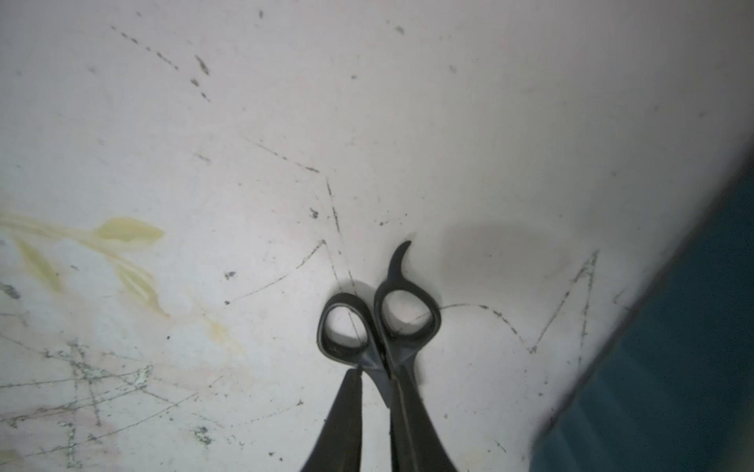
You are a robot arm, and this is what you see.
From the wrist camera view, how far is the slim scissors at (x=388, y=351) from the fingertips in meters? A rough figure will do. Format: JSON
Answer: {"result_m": 0.02}
